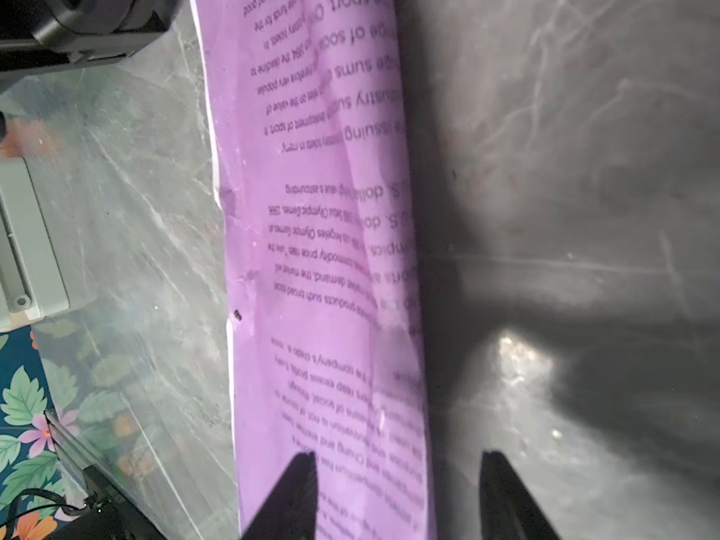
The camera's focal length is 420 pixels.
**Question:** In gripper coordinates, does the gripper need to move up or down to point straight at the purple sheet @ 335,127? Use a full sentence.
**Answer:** To aim directly at the purple sheet @ 335,127, the end effector must shift, in its own frame, up.

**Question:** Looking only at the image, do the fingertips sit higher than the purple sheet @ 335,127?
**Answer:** No.

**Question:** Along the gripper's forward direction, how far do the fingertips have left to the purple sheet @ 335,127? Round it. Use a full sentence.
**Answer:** The gripper's remaining advance to be level with the purple sheet @ 335,127 is 0.05m.

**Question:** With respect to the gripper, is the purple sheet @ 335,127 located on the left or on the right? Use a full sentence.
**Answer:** In the photo, the purple sheet @ 335,127 is found to the left of the gripper.

